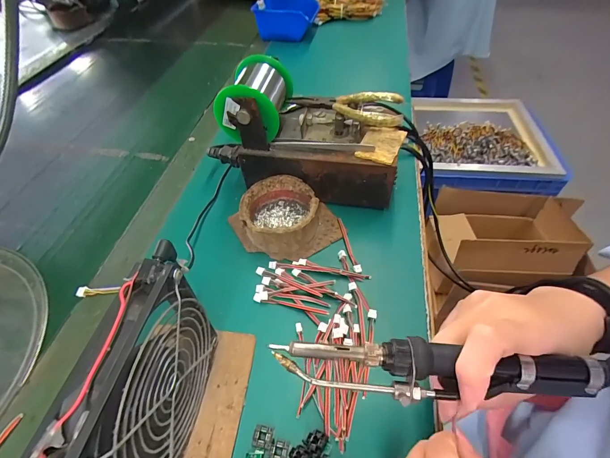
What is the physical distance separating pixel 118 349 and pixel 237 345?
0.135 m

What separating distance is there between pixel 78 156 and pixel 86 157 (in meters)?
0.014

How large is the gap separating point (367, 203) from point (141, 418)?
0.975ft

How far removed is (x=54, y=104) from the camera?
0.587 meters

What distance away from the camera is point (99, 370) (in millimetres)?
162

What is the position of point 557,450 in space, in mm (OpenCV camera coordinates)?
(189, 166, 241)

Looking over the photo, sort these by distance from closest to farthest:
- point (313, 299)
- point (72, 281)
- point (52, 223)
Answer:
point (313, 299) → point (72, 281) → point (52, 223)

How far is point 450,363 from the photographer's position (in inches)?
7.03

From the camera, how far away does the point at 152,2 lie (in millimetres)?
1111

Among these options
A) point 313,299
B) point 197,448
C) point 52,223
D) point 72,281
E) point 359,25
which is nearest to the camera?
point 197,448

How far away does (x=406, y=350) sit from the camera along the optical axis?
0.593ft

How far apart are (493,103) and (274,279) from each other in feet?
4.138

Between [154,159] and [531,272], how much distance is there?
2.840 ft

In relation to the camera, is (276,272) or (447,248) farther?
(447,248)

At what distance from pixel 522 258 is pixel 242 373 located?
758mm

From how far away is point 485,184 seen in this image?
1005mm

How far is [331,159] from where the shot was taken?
0.351m

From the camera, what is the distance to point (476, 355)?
165 millimetres

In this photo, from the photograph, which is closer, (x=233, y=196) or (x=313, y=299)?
(x=313, y=299)

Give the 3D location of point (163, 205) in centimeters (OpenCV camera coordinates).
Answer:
(-18.3, -3.0, 41.6)

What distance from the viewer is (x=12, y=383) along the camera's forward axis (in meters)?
0.272

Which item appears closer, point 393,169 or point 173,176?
point 393,169

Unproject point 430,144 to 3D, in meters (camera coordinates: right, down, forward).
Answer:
(0.405, -0.271, 1.033)
